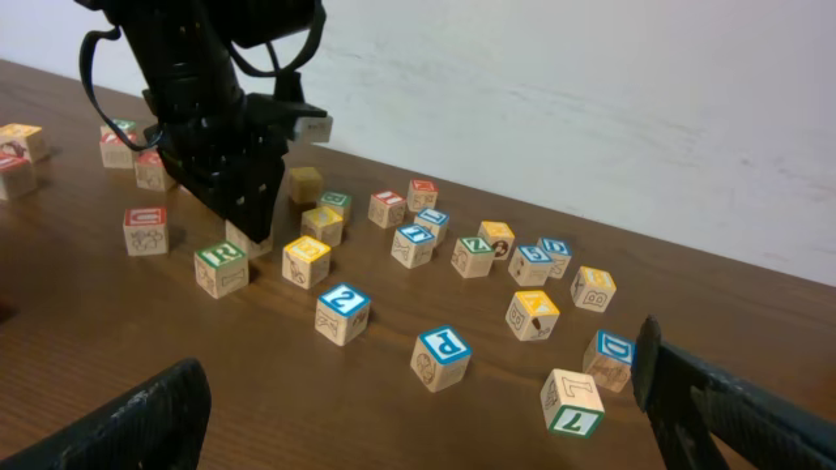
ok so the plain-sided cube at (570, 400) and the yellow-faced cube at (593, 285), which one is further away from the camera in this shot the yellow-faced cube
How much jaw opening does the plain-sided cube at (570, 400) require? 0.041 m
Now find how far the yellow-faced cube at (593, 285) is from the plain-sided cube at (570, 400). 0.158 m
